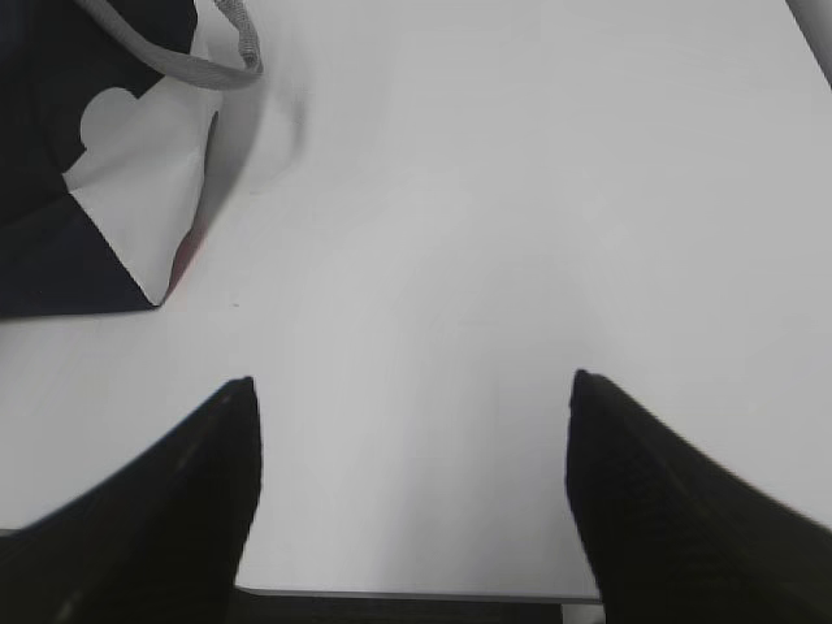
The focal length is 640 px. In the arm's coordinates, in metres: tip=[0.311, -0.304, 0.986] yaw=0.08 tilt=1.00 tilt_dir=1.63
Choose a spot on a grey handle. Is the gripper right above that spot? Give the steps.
Grey handle: pixel (194, 63)
Where the gripper would land: (393, 593)
Gap right in the image ≈ -0.112 m
Gap up in the image ≈ 0.262 m
Image right, in the arm's axes = (cos(yaw), sin(yaw)) = (cos(0.08), sin(0.08)) = (0.997, 0.080)
Image up, in the arm's axes = (-sin(yaw), cos(yaw)) = (-0.080, 0.997)
Move = gap right × image right + gap up × image up = -0.112 × (0.997, 0.080) + 0.262 × (-0.080, 0.997) = (-0.133, 0.252) m
Goal = tip + move = (0.311, -0.304) + (-0.133, 0.252) = (0.178, -0.052) m
Length of the move = √((-0.133)² + 0.252²) = 0.285 m
Lined up (within 0.02 m)? 0.285 ≥ 0.02, so no
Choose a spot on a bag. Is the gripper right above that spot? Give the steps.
Bag: pixel (77, 156)
Where the gripper would land: (393, 593)
Gap right in the image ≈ -0.174 m
Gap up in the image ≈ 0.214 m
Image right, in the arm's axes = (cos(yaw), sin(yaw)) = (cos(0.08), sin(0.08)) = (0.997, 0.080)
Image up, in the arm's axes = (-sin(yaw), cos(yaw)) = (-0.080, 0.997)
Move = gap right × image right + gap up × image up = -0.174 × (0.997, 0.080) + 0.214 × (-0.080, 0.997) = (-0.191, 0.199) m
Goal = tip + move = (0.311, -0.304) + (-0.191, 0.199) = (0.120, -0.105) m
Length of the move = √((-0.191)² + 0.199²) = 0.276 m
Lined up (within 0.02 m)? 0.276 ≥ 0.02, so no
